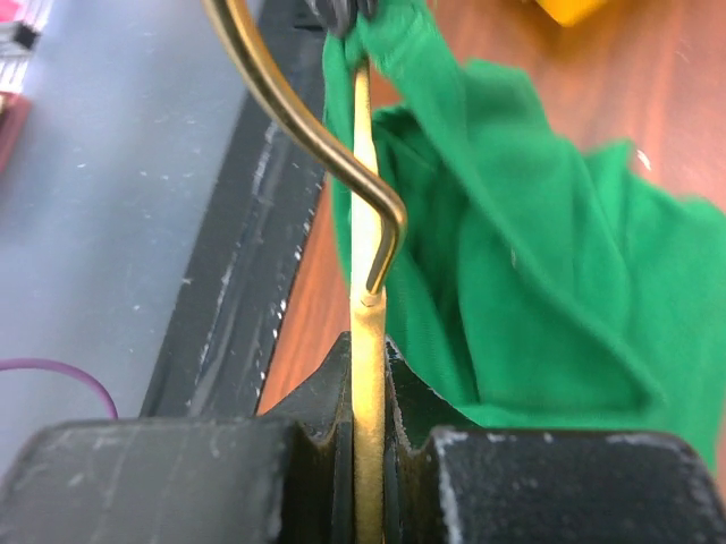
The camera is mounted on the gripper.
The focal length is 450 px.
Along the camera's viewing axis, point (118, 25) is five hundred thirty millimetres out.
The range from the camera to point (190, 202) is four hundred nineteen millimetres.
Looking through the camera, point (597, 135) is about two hundred ninety-four millimetres away.
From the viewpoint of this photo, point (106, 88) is five hundred twelve millimetres away.
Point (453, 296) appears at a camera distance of two hundred eighty-three millimetres.
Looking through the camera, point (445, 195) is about two hundred eighty-six millimetres away.
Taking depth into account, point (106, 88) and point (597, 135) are five hundred twenty-three millimetres apart.
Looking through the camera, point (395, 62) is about one hundred thirty-two millimetres away.
